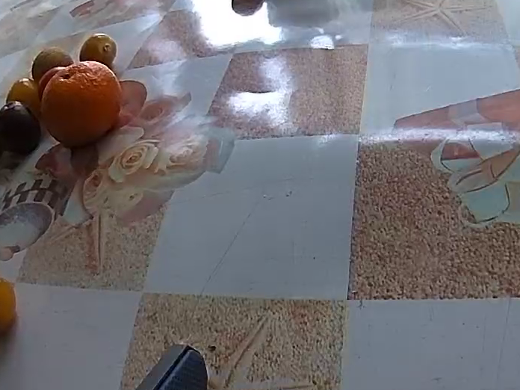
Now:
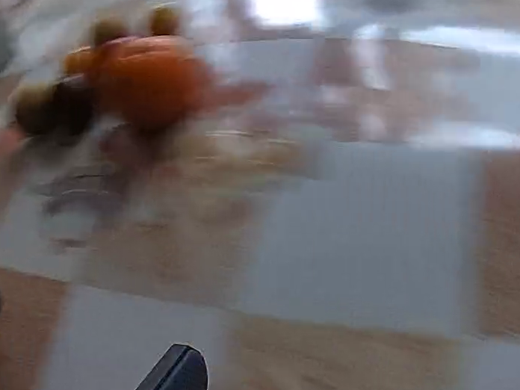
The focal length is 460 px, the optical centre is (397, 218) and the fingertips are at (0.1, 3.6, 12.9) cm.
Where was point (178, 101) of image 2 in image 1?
[107, 118]
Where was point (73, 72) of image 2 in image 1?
[14, 100]
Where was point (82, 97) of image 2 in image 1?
[26, 122]
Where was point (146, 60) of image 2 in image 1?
[73, 83]
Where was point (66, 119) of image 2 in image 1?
[11, 143]
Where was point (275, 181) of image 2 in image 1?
[187, 178]
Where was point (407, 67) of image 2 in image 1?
[312, 71]
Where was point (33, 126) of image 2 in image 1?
out of view
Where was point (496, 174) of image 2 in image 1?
[386, 156]
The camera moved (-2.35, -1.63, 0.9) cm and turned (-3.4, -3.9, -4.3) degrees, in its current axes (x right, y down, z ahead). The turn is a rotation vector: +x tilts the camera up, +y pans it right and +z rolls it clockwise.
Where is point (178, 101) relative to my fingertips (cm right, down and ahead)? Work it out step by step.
In image 1: (107, 118)
Lens distortion: too large to triangulate
Estimated depth: about 16.0 cm
Right of the camera: about -8.5 cm
Down from the camera: about -4.6 cm
From the fingertips = (right, down, depth) - fingertips = (-8.5, -4.6, 16.0) - (0.1, 3.6, 12.9) = (-8.6, -8.2, 3.1) cm
Is that point where the fingertips would close? no
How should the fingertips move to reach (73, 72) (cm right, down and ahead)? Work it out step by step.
In image 1: (14, 100)
Lens distortion: too large to triangulate
Estimated depth: about 16.9 cm
Right of the camera: about -15.3 cm
Down from the camera: about -6.9 cm
From the fingertips = (right, down, depth) - fingertips = (-15.3, -6.9, 16.9) - (0.1, 3.6, 12.9) = (-15.4, -10.5, 4.0) cm
Is that point where the fingertips would close? no
